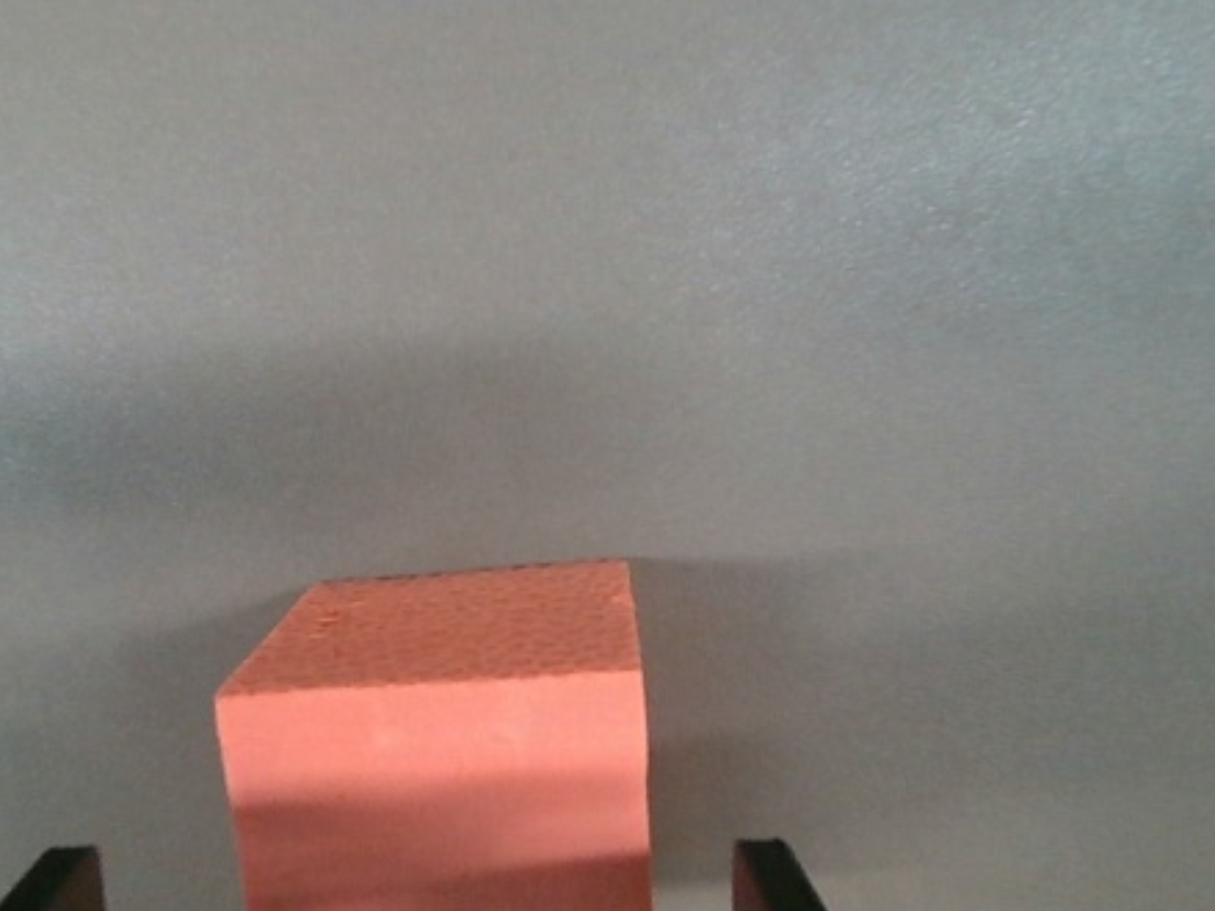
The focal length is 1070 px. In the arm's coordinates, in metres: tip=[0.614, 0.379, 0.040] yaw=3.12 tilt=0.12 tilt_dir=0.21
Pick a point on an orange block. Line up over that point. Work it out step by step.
Orange block: pixel (434, 735)
Going straight down, the gripper lands at: (422, 854)
Error right in the image: about 0.005 m
Error up in the image: about 0.027 m
Image right, in the arm's axes = (cos(yaw), sin(yaw)) = (cos(3.12), sin(3.12)) = (-1.000, 0.022)
Image up, in the arm's axes = (-sin(yaw), cos(yaw)) = (-0.022, -1.000)
Move = error right * image right + error up * image up = 0.005 * (-1.000, 0.022) + 0.027 * (-0.022, -1.000) = (-0.006, -0.027) m
Goal = tip + move = (0.614, 0.379) + (-0.006, -0.027) = (0.608, 0.352) m
Distance to move = sqrt((-0.006)^2 + (-0.027)^2) = 0.028 m
Lined up to begin with (within 0.02 m)? 0.028 >= 0.02, so no
